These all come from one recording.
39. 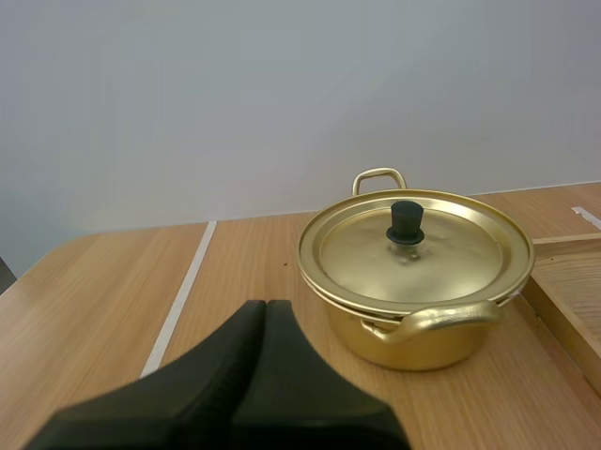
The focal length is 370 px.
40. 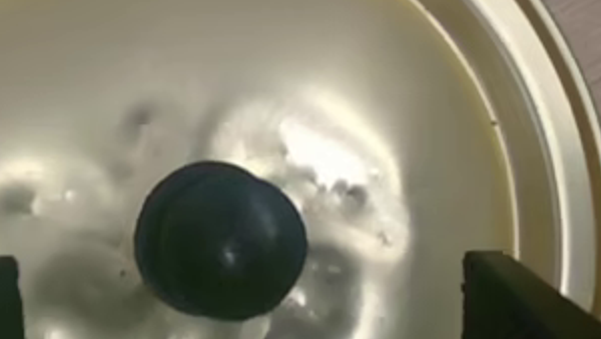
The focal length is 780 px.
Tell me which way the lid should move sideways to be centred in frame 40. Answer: Right.
